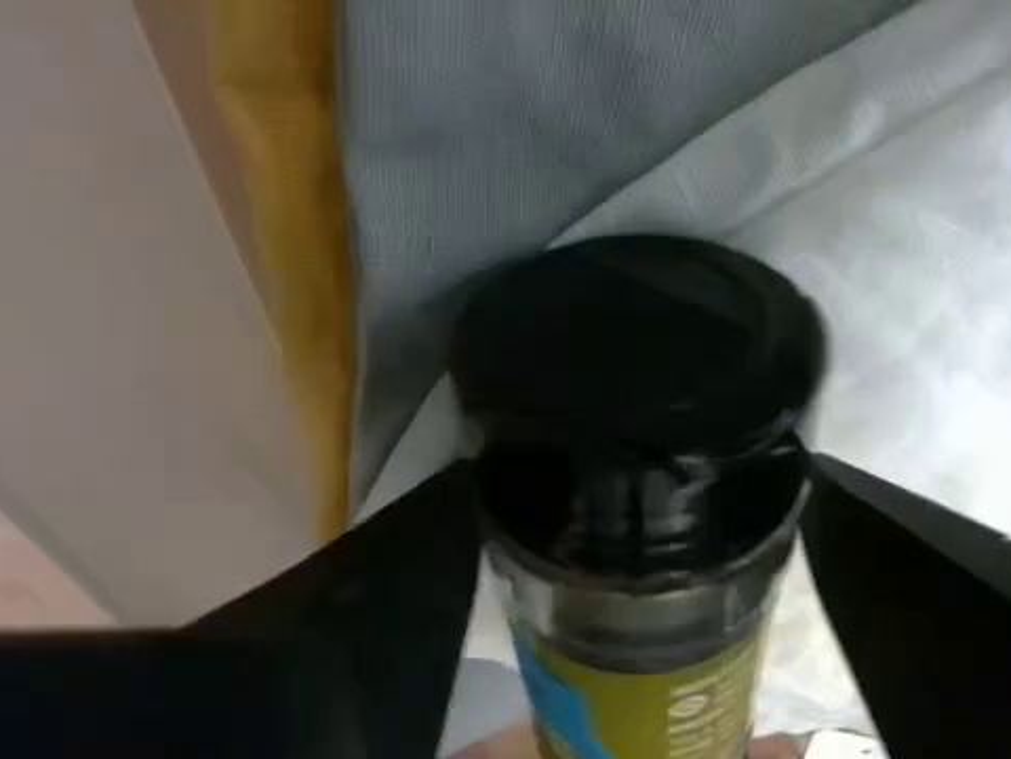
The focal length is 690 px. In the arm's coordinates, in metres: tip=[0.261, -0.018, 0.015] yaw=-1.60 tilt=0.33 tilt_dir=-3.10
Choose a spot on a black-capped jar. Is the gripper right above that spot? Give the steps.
Black-capped jar: at (637, 469)
Going straight down, the gripper lands at: (632, 498)
Offset right in the image ≈ -0.004 m
Offset up in the image ≈ 0.029 m
Image right, in the arm's axes = (cos(yaw), sin(yaw)) = (cos(-1.60), sin(-1.60)) = (-0.029, -1.000)
Image up, in the arm's axes = (-sin(yaw), cos(yaw)) = (1.000, -0.029)
Move = offset right × image right + offset up × image up = -0.004 × (-0.029, -1.000) + 0.029 × (1.000, -0.029) = (0.029, 0.003) m
Target = tip + move = (0.261, -0.018) + (0.029, 0.003) = (0.290, -0.015) m
Distance to move = √(0.029² + 0.003²) = 0.029 m
Lined up (within 0.02 m)? 0.029 ≥ 0.02, so no
